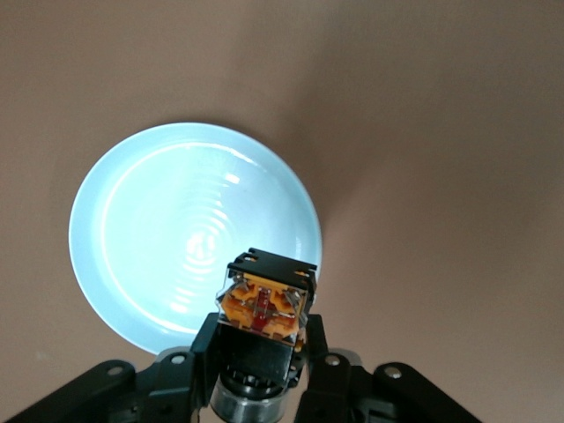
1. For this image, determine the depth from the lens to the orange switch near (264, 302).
129mm.
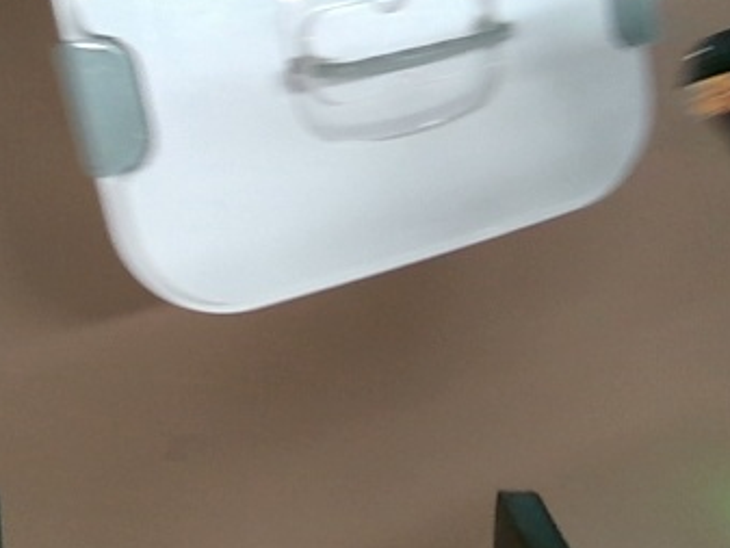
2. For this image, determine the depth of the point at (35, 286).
534mm.
